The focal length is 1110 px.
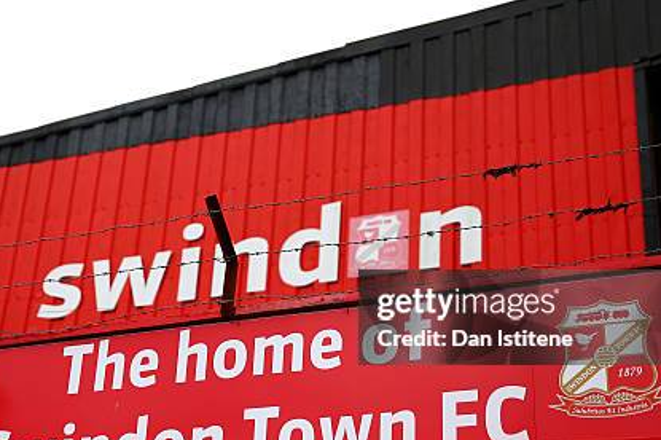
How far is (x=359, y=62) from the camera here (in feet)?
45.9

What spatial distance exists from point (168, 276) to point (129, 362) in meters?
6.81

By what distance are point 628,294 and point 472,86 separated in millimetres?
7498

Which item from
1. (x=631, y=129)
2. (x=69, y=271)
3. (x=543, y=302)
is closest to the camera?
(x=543, y=302)

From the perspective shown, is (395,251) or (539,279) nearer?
(539,279)

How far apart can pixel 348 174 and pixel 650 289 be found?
7.66 meters

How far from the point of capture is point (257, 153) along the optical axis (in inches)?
548

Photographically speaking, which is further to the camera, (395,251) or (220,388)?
(395,251)

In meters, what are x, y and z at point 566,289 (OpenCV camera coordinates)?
(1.23, 0.36, 5.87)

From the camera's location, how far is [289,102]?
14126 mm

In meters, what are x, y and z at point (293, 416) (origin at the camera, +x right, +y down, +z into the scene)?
(-0.21, 1.10, 6.25)

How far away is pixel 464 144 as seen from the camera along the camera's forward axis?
1266 cm

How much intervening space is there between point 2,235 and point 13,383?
8216 millimetres

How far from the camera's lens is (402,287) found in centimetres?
630

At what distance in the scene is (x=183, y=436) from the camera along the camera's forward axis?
255 inches

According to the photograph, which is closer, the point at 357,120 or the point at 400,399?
the point at 400,399

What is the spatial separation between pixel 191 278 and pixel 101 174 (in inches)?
92.7

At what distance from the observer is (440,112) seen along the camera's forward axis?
13.0 meters

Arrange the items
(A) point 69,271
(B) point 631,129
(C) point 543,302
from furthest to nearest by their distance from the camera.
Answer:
1. (A) point 69,271
2. (B) point 631,129
3. (C) point 543,302

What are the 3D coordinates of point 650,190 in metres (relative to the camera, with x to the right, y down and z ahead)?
(3.18, -0.29, 11.26)

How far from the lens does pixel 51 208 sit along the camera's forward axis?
48.9ft

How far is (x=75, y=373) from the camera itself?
7027 mm

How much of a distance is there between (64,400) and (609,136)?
23.2ft
